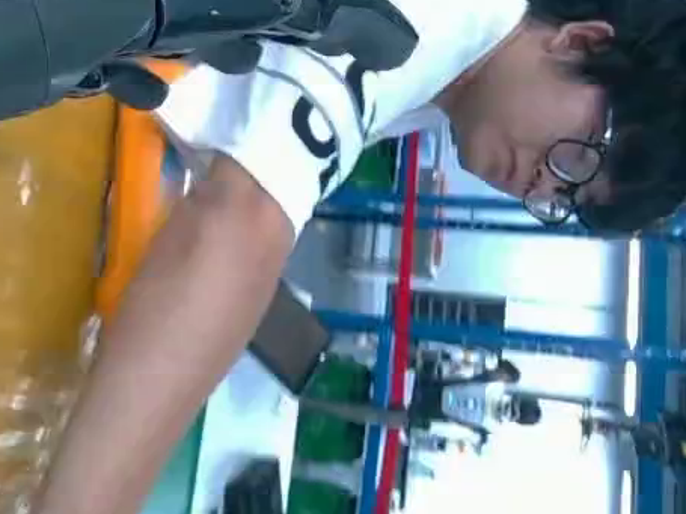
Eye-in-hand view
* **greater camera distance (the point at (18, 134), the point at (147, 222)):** The point at (147, 222)
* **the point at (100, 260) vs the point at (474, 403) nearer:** The point at (100, 260)
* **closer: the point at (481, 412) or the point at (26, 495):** The point at (26, 495)
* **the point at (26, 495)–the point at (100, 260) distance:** 7.9 inches
